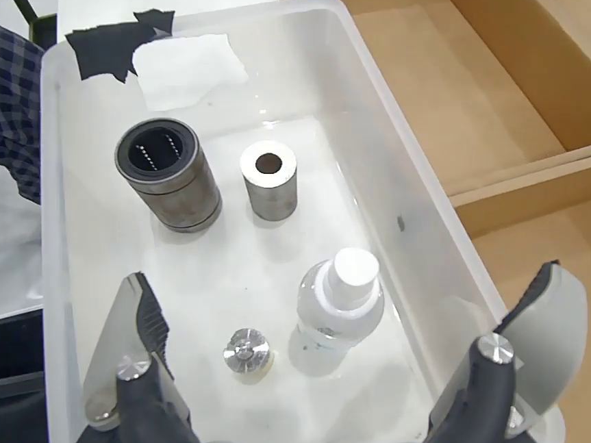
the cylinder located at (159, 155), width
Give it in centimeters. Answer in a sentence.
The estimated width of the cylinder located at (159, 155) is 4.9 cm.
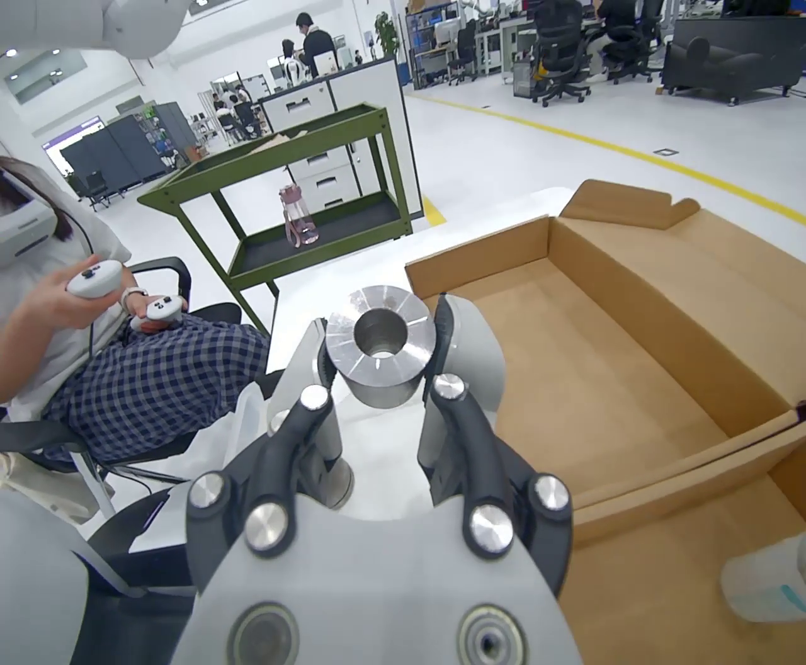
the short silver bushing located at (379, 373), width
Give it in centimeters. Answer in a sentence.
The estimated width of the short silver bushing located at (379, 373) is 4.0 cm.
